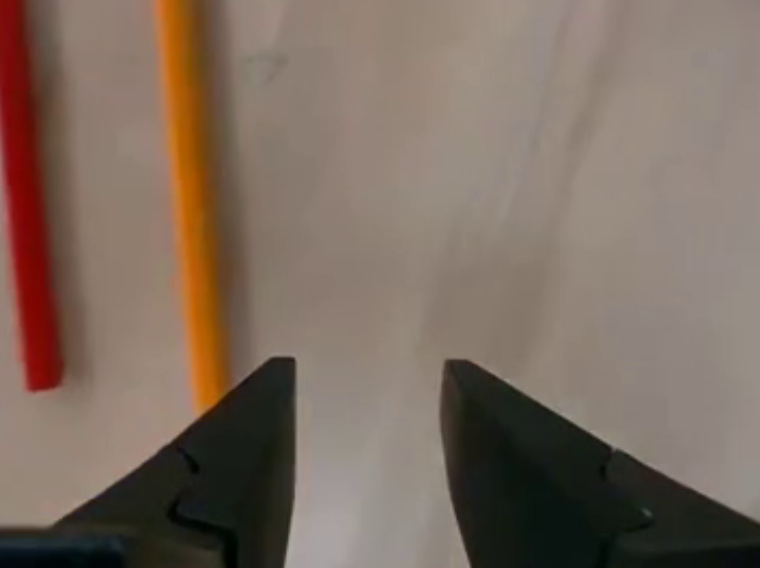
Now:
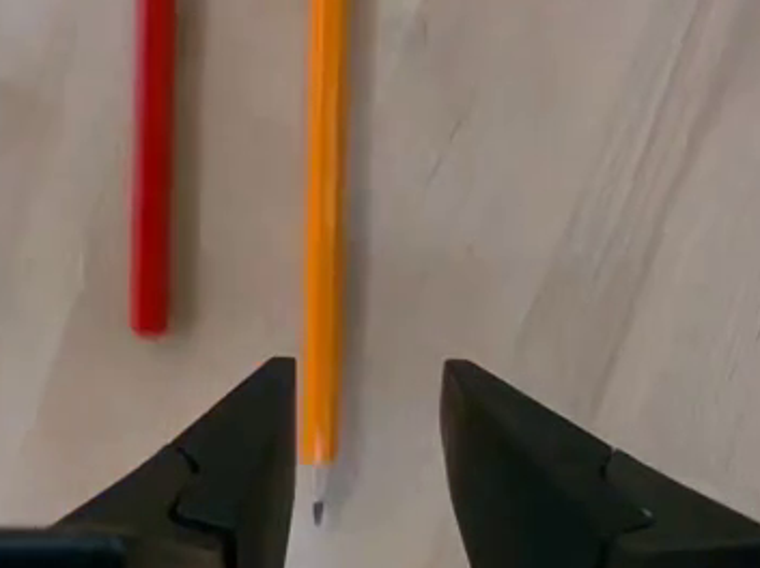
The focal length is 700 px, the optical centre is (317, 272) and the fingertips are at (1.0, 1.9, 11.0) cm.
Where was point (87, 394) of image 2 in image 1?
out of view
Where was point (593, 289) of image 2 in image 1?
[486, 303]
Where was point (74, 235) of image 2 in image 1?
out of view
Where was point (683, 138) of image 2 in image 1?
[566, 138]
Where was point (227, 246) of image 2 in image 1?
[109, 298]
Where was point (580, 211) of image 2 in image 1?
[463, 225]
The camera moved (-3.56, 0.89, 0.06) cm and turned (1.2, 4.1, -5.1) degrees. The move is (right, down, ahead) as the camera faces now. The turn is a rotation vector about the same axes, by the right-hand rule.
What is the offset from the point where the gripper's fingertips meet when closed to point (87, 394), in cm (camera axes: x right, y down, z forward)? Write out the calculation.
Match in image 1: out of view, so can't triangulate
Depth by eye ≈ 14.2 cm
Right of the camera = (x − centre x) × depth / focal length = (87 − 317) × 14.2 / 700 = -4.7 cm
Down from the camera = (y − centre y) × depth / focal length = (394 − 272) × 14.2 / 700 = 2.5 cm
From the fingertips = (right, down, depth) − fingertips = (-4.7, 2.5, 14.2) − (1.0, 1.9, 11.0) = (-5.7, 0.6, 3.2) cm
If I closed now, would that point be between the fingertips? no
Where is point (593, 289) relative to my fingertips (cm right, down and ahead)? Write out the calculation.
Match in image 1: (486, 303)
Lens distortion: small
Without the rotation = (486, 303) rotated by (-1.2, -4.1, 5.1) degrees = (430, 330)
Disparity in x = 430 − 593 = -163 px
Pixels from centre = 430 − 317 = 113 px
Depth = (focal length × move right − pixels from centre × move ahead) / disparity = (700 × (-3.56) − 113 × 0.06) / (-163) = (-2492 − 6.78) / (-163) = -2498.78 / (-163) = 15.3 cm
Right of the camera = (x − centre x) × depth / focal length = (593 − 317) × 15.3 / 700 = 6.0 cm
Down from the camera = (y − centre y) × depth / focal length = (289 − 272) × 15.3 / 700 = 0.4 cm
From the fingertips = (right, down, depth) − fingertips = (6.0, 0.4, 15.3) − (1.0, 1.9, 11.0) = (5.0, -1.5, 4.3) cm
If I closed now, would that point be between the fingertips? no
